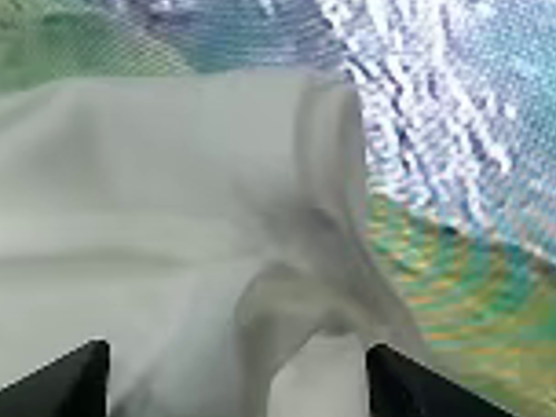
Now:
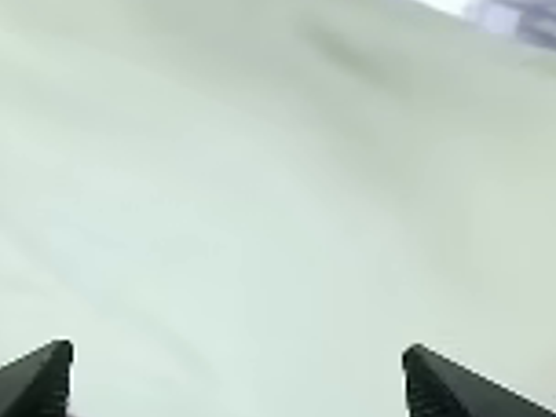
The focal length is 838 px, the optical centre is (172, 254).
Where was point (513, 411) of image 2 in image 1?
on the gripper
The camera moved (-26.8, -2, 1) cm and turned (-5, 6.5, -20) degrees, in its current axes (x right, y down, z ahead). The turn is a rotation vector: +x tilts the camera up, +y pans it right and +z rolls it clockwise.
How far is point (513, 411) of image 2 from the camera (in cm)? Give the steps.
Same point in image 1: it moves with the camera, so can't triangulate
Estimated depth ≈ 13.8 cm
